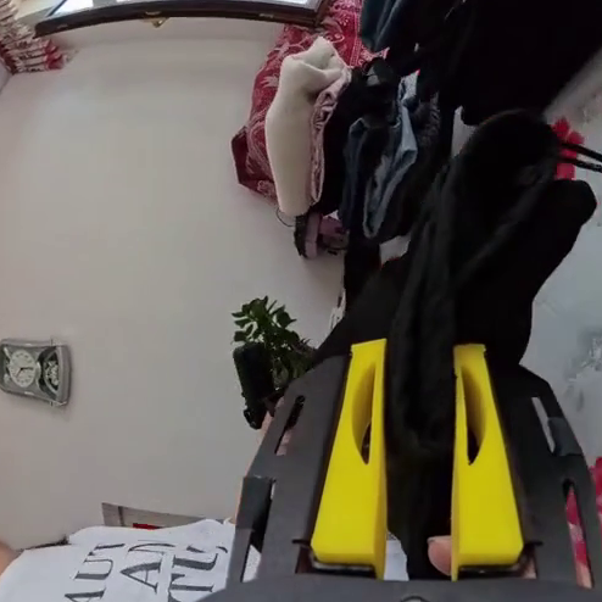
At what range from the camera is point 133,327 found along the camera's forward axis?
1503 millimetres

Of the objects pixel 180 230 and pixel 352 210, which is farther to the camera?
pixel 180 230

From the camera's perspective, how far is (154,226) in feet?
5.251

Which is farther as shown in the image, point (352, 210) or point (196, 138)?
point (196, 138)

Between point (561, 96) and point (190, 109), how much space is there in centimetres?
186.6

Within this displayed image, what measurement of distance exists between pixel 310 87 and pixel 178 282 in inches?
45.51

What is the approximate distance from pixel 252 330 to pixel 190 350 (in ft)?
1.433

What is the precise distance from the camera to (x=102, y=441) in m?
1.393

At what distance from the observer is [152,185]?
1636 mm

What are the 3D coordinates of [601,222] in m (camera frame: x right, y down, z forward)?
(0.278, -0.089, 0.240)

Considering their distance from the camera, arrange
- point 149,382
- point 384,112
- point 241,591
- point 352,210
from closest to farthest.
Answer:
point 241,591, point 384,112, point 352,210, point 149,382

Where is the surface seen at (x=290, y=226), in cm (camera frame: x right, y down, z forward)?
(-5.6, -35.2, 163.3)

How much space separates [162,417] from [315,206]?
1164 mm

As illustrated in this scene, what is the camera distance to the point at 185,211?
162.5cm

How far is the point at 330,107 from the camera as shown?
2.005 ft

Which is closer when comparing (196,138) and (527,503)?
(527,503)

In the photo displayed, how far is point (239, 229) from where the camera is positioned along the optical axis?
1.629 meters

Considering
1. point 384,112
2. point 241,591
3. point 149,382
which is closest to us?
point 241,591

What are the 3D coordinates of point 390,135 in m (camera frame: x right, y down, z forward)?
(0.150, -0.311, 0.591)

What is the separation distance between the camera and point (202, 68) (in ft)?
5.853

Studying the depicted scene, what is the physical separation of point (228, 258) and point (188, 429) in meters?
0.778

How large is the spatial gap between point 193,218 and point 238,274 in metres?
0.357

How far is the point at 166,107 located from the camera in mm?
1727
